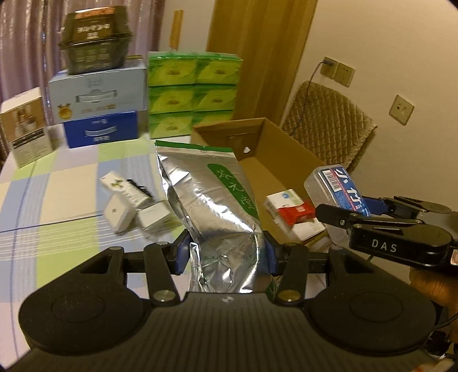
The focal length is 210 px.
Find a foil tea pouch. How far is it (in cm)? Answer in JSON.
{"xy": [207, 189], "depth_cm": 13.9}
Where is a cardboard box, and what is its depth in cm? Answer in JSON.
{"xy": [274, 162], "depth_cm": 56.1}
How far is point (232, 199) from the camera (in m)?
0.138
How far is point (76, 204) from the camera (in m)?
0.384
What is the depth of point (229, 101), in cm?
61.6
